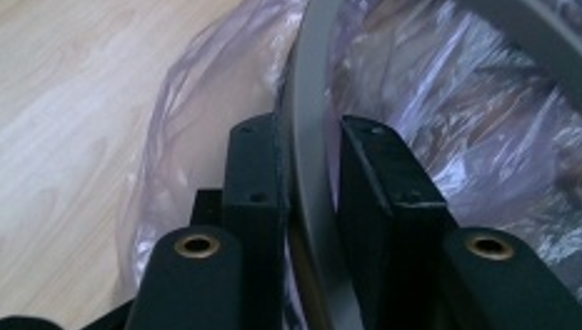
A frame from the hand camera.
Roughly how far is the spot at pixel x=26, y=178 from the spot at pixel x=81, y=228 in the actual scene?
Roughly 4.7 cm.
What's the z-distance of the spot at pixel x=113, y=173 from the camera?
Around 36.7 cm.
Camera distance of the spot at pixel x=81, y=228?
Maybe 34.6 cm.
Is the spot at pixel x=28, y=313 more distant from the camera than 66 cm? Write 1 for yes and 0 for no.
0
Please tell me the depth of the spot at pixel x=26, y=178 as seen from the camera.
It's 33.8 cm away.
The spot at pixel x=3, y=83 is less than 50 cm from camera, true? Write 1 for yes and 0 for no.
1
